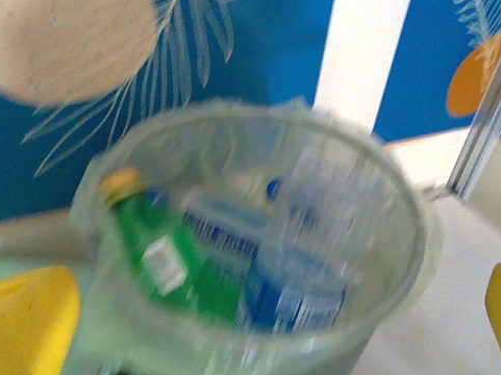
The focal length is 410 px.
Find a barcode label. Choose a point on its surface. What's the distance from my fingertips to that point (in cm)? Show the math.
Where the fingertips would meet: pixel (281, 286), depth ≈ 9.4 cm
Barcode label: pixel (164, 261), depth ≈ 28.0 cm
Ahead = object depth − fingertip depth = 28.0 − 9.4 = 18.6 cm
Right of the fingertips ≈ -7.7 cm
Down from the fingertips ≈ 5.3 cm
Straight-line distance = √(ahead² + right² + down²) = √(18.6² + (-7.7)² + 5.3²) = 20.8 cm
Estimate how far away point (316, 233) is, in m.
0.339
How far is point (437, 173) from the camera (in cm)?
82.5
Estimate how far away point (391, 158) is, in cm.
38.3
